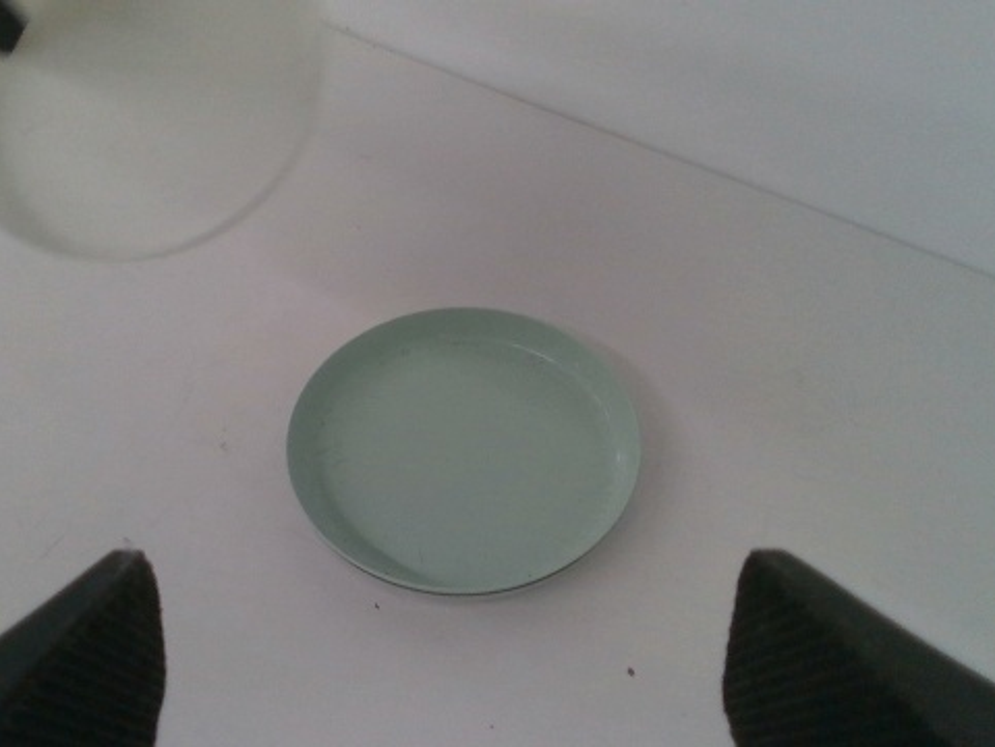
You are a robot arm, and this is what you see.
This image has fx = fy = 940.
- Quick one: is the green bowl under 40 centimeters wide? Return a boolean.
- true
- What's the distance from my viewpoint to the green bowl (centimeters)?
- 51.5 centimeters
